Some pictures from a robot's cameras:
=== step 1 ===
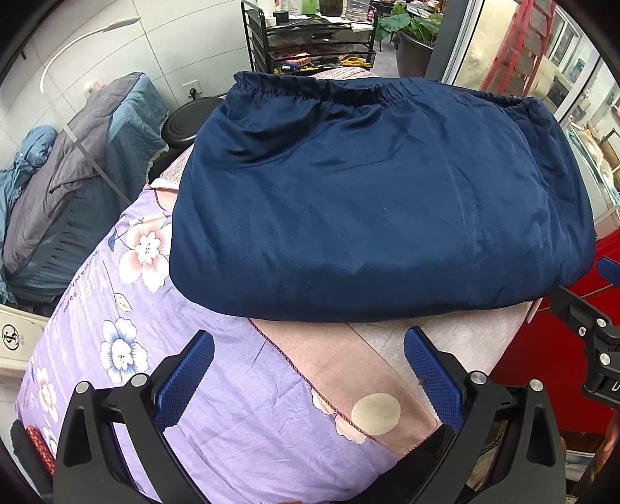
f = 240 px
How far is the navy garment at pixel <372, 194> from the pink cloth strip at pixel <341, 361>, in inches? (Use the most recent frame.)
8.9 inches

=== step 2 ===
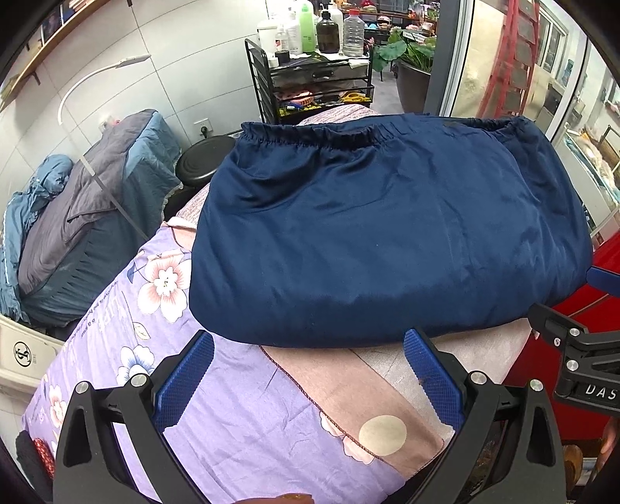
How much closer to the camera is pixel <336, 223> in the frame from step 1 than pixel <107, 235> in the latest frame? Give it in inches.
22.5 inches

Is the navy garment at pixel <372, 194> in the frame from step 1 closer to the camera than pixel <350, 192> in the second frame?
Yes

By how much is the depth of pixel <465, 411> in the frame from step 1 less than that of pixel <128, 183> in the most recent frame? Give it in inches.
24.6 inches

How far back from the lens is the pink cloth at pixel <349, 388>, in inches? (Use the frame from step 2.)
12.2 inches

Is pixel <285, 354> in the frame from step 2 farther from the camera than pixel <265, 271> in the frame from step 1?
Yes

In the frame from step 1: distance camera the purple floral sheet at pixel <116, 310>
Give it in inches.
13.8 inches

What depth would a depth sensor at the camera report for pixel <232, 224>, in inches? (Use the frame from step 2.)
8.9 inches

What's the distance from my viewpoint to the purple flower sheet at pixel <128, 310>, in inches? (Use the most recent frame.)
16.4 inches

